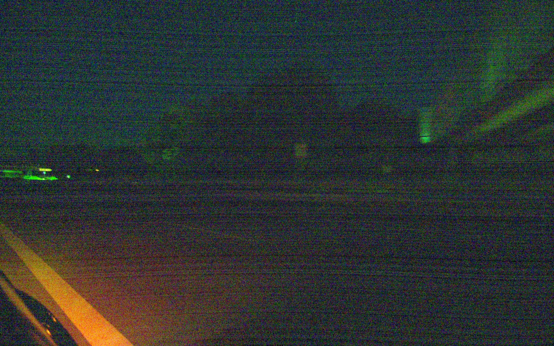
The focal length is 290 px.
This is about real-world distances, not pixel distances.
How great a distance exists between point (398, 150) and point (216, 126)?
85.3 ft

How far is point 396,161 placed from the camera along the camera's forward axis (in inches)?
1297

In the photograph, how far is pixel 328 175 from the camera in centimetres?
3332

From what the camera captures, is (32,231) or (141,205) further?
(141,205)

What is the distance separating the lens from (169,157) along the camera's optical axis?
46857mm

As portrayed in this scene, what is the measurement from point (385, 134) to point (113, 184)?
27.4 metres

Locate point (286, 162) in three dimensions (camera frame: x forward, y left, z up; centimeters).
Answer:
(3901, -188, 125)

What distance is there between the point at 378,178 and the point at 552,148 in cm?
1467

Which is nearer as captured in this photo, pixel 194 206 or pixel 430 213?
pixel 430 213

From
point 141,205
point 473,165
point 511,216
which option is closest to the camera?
point 511,216

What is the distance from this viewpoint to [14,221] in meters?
9.98

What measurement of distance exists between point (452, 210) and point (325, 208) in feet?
12.6

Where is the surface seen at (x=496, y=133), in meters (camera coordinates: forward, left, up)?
(23.43, -18.21, 3.05)

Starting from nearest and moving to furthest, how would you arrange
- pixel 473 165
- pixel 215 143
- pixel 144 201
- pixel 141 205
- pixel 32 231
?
pixel 32 231 → pixel 141 205 → pixel 144 201 → pixel 473 165 → pixel 215 143

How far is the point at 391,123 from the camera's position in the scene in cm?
3181

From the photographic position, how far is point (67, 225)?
29.4 feet

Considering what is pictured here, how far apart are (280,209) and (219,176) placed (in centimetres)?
3814

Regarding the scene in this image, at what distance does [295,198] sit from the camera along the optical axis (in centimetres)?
1118

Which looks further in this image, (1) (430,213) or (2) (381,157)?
(2) (381,157)

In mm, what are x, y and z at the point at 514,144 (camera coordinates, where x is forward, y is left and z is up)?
(28221, -23733, 2614)

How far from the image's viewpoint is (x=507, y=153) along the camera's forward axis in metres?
27.5

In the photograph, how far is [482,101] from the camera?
19.8m

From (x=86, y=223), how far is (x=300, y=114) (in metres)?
26.2
